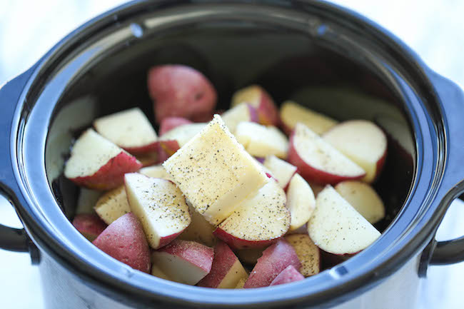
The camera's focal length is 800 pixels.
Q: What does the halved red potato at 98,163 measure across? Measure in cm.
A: 4.4 cm
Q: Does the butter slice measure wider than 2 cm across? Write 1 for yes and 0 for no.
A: 1
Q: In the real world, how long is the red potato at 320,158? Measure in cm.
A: 5.2 cm
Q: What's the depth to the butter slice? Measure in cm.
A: 46.1 cm
